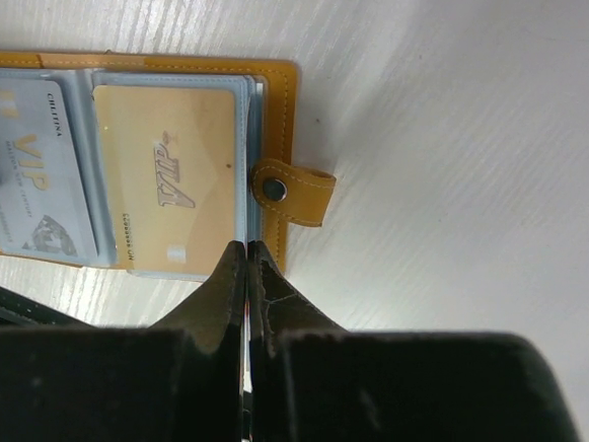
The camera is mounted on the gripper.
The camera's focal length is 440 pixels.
**Is the gold card under 30mm across? Answer yes or no.**
No

**Right or left? Which way must the card holder at (x=115, y=89) be moved for it to appear horizontally centred in the photo?**
Right

